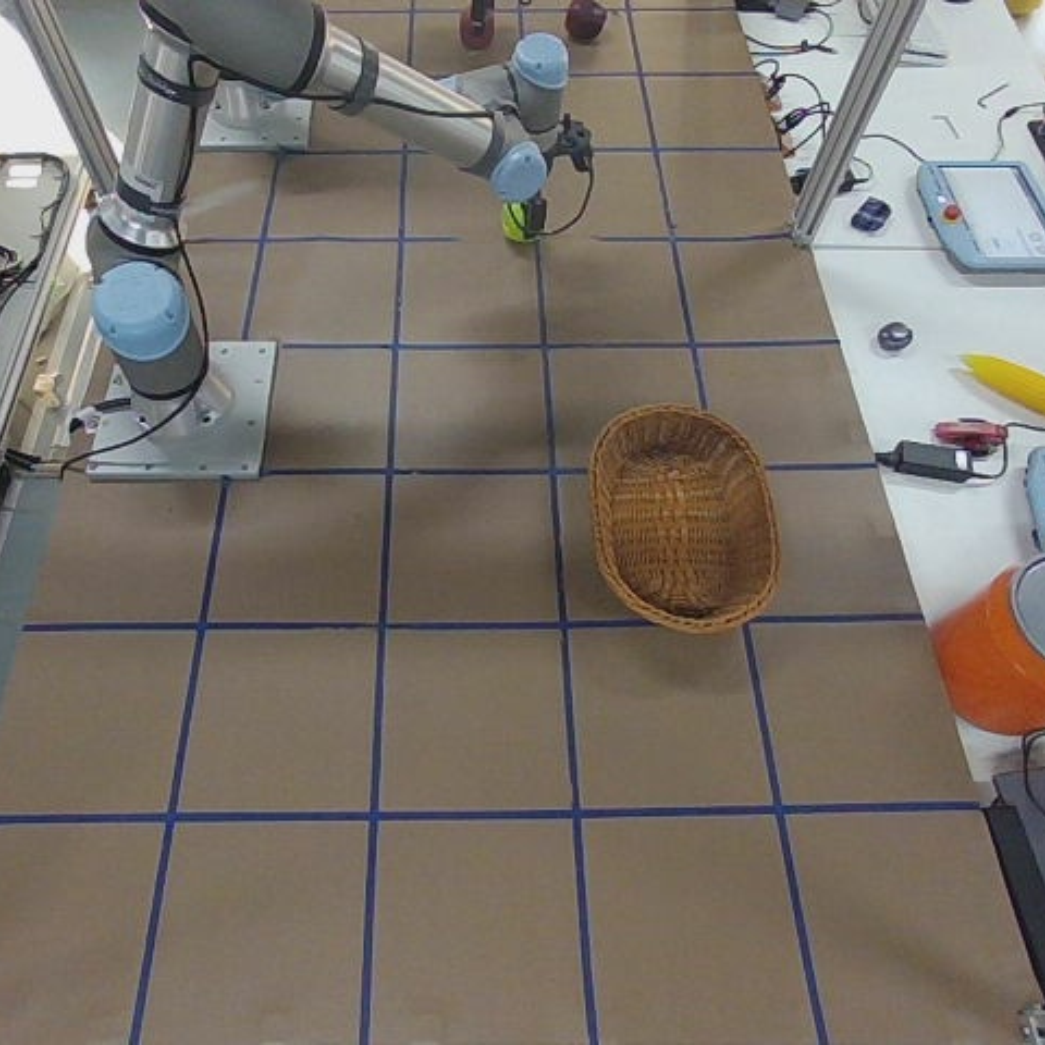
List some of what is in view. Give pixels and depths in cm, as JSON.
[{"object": "red small tool", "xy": [963, 434], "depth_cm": 128.2}, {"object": "orange bucket with lid", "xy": [1022, 643], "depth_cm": 92.0}, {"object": "aluminium frame post", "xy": [804, 229], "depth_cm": 137.7}, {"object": "wicker basket", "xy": [697, 551], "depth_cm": 109.4}, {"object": "yellow toy corn", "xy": [1015, 382], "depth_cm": 130.6}, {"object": "black power adapter", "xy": [943, 462], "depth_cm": 125.6}]
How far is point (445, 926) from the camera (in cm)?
88.7
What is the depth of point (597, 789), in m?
0.955
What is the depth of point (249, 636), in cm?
105.6
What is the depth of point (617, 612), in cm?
106.5
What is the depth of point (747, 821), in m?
0.936
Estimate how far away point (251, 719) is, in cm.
100.3
